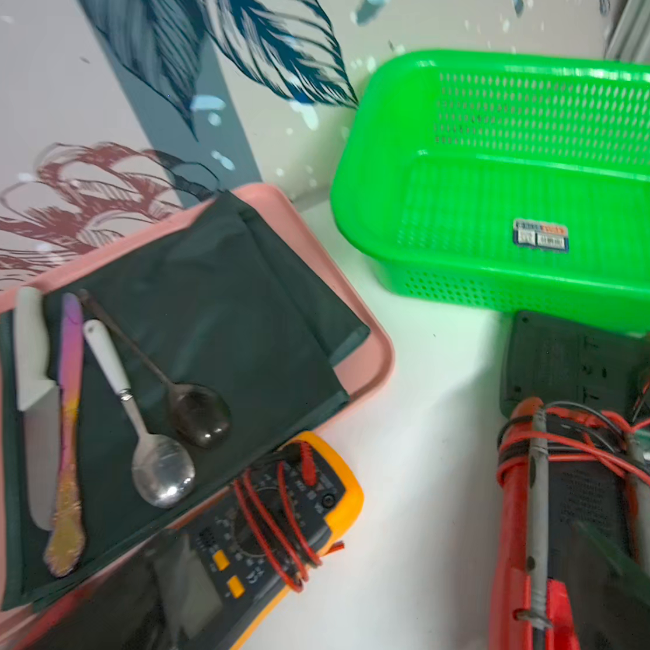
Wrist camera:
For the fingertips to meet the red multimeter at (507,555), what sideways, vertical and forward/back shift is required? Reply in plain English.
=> 2.7 in right, 4.1 in down and 2.6 in forward in the hand's frame.
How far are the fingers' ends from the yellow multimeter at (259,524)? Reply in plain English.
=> 6.4 in, roughly.
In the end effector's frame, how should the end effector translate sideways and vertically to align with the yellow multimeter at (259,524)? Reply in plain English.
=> In the gripper's own frame, pointing the fingers straight at the yellow multimeter at (259,524) calls for a shift of 2.7 in left and 4.5 in down.
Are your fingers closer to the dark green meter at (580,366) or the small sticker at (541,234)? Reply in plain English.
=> Should be the dark green meter.
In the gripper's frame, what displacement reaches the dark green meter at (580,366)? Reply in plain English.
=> The fingertips will meet the dark green meter at (580,366) after a gripper-frame move of 6.1 in right, 3.0 in down and 7.4 in forward.
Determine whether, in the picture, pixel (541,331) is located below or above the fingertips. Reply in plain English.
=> Pixel (541,331) appears above the fingertips in the picture.
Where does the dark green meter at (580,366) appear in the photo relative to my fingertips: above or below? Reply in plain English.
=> In the photo, the dark green meter at (580,366) is above the fingertips.
